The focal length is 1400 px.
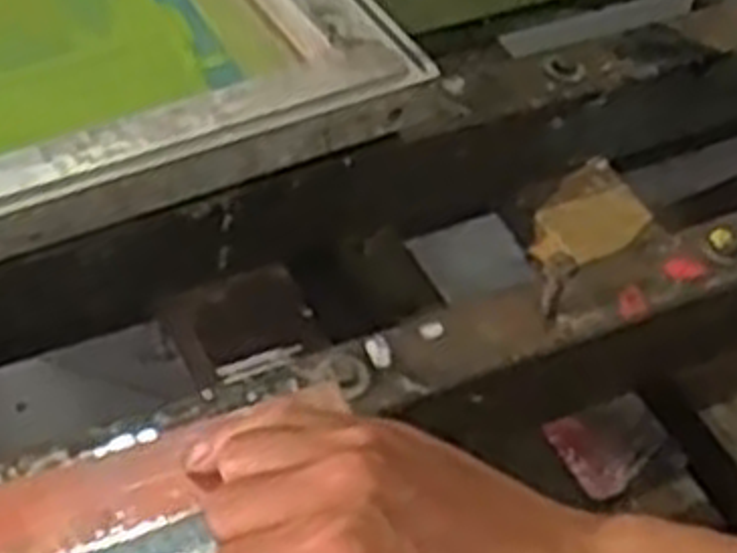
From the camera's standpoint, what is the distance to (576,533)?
458 millimetres

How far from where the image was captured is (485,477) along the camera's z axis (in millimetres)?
457

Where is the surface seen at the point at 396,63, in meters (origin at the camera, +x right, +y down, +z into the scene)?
(0.013, -0.096, 0.627)

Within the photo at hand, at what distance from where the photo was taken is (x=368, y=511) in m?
0.427

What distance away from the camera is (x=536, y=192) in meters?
0.737

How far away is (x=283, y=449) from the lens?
46.1cm

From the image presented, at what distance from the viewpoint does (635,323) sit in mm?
611

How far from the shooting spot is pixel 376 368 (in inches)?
22.74

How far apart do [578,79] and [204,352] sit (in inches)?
9.30

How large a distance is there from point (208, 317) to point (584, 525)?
25.7 cm

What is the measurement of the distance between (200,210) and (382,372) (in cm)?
12.5

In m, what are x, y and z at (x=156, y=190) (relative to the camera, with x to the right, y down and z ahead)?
(-0.089, -0.036, 0.582)

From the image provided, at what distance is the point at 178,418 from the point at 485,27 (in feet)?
1.185

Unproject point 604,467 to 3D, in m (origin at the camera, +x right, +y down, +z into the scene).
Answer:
(0.168, 0.135, 1.022)

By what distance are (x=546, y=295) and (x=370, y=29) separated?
0.149 meters

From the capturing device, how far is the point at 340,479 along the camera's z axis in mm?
432

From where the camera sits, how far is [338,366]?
22.43 inches
